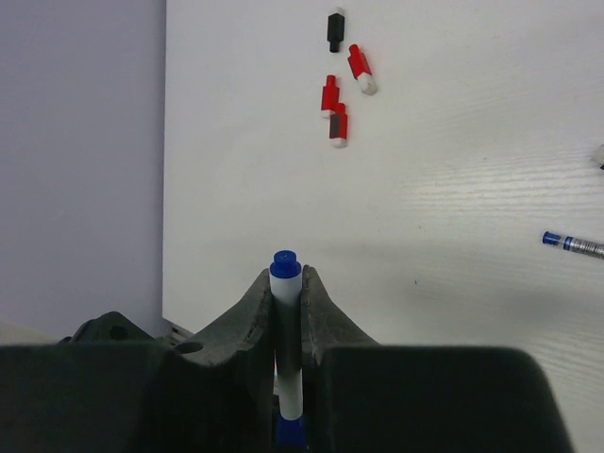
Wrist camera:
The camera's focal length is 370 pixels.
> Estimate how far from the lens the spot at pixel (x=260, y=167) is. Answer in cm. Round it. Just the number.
45
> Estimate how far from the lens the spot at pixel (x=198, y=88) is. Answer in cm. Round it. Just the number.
57
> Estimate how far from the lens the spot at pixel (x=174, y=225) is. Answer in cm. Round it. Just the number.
63
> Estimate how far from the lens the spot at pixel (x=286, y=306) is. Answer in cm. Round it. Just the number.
12
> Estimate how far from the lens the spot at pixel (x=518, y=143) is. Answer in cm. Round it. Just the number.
24
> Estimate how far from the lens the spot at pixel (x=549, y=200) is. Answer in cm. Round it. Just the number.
23
